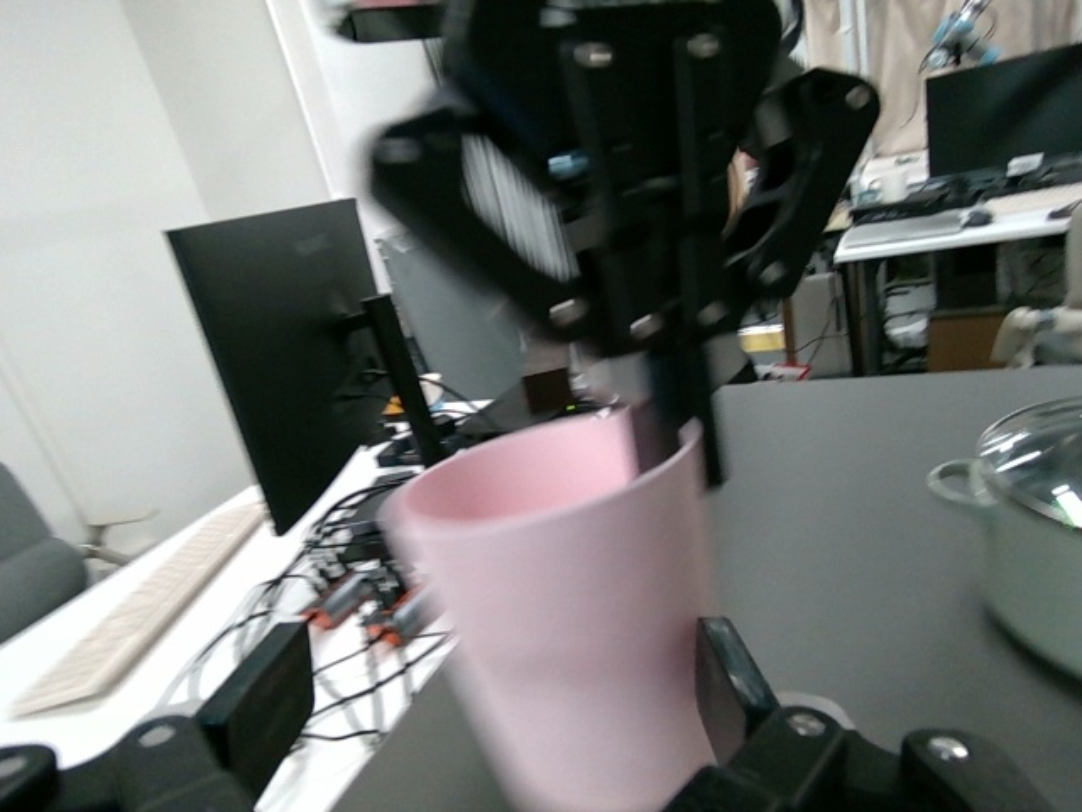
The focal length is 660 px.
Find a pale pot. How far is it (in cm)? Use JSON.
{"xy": [1028, 542], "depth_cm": 46.1}
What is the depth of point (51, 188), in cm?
195.3
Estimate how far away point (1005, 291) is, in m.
2.608
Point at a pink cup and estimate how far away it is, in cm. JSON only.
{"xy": [558, 626], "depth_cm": 14.8}
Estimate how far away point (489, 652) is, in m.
0.156
